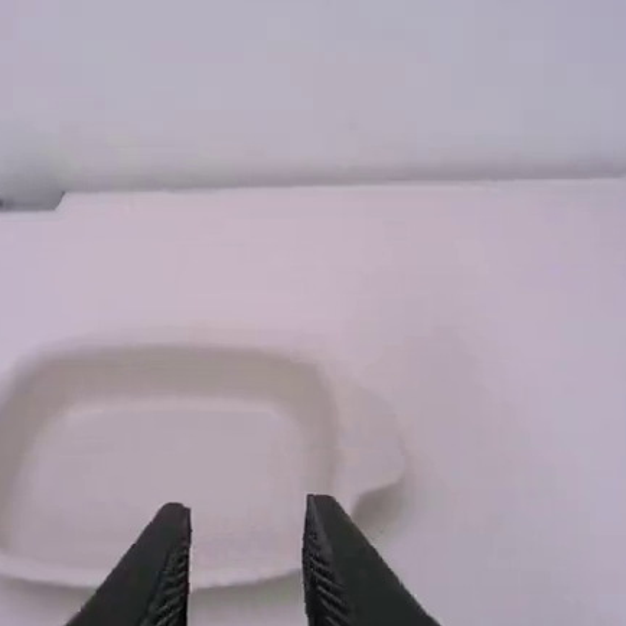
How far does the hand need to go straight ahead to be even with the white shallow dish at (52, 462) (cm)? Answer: 17.9
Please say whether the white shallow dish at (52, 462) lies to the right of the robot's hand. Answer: no
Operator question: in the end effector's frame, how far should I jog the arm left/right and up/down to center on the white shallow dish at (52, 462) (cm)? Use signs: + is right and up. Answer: [-10.9, -13.4]
